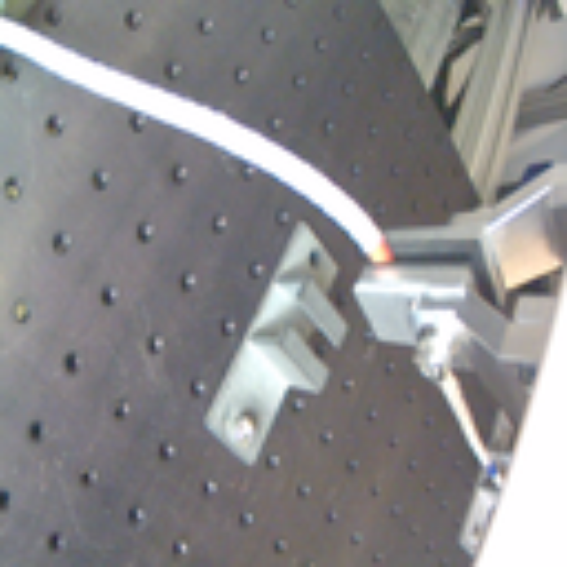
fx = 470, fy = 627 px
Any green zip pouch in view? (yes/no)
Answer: no
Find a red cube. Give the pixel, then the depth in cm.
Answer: not in frame
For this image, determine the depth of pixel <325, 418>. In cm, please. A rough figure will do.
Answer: 24
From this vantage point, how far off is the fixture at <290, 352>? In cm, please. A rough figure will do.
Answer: 19
